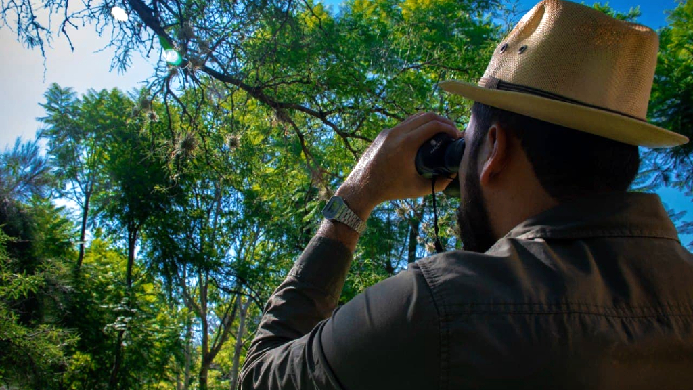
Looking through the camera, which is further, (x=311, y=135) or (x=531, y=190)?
(x=311, y=135)

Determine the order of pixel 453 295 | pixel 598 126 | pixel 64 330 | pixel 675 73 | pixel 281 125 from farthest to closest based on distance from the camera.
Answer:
pixel 64 330
pixel 675 73
pixel 281 125
pixel 598 126
pixel 453 295

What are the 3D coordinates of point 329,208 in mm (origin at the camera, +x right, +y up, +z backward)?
(-41, -33, -1164)

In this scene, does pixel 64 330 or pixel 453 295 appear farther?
pixel 64 330

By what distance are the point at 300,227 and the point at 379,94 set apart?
504 centimetres

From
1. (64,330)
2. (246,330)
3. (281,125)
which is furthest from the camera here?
(246,330)

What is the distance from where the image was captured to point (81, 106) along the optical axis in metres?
7.95

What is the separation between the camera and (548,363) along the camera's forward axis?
0.67 metres

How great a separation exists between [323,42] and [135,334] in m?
5.93

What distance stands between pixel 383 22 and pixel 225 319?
349 inches

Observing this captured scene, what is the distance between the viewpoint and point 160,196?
772 cm

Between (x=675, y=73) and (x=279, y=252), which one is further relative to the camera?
(x=279, y=252)

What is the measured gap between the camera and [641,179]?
605 centimetres

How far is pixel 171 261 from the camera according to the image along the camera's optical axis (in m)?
8.30

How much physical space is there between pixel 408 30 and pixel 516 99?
4.12 meters

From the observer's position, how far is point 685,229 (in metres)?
6.21

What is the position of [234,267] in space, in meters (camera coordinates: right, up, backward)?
(-2.11, -1.37, -9.27)

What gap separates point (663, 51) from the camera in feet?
17.3

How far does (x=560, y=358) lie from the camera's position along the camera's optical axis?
0.68m

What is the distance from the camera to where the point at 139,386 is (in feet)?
25.7

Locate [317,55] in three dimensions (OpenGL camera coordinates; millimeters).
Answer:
(-222, 1073, -3789)

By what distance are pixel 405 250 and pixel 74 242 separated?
588 centimetres

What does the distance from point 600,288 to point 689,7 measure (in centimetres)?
557
